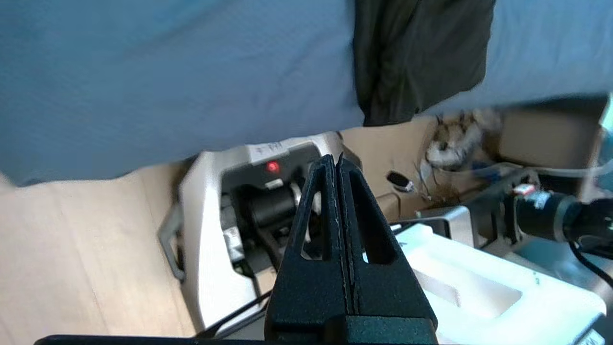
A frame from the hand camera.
Depth of point x=587, y=195 from the viewer?
Answer:
125.2 centimeters
Please compute the straight-line distance between point x=118, y=268 and point x=587, y=195.
Answer:
170.8 centimeters
What is the distance between the camera and point x=74, y=316?
Answer:
86.9 centimeters
Is point x=29, y=267 more than 34 centimeters from where the picture was taken? (Y/N)
Answer:
Y
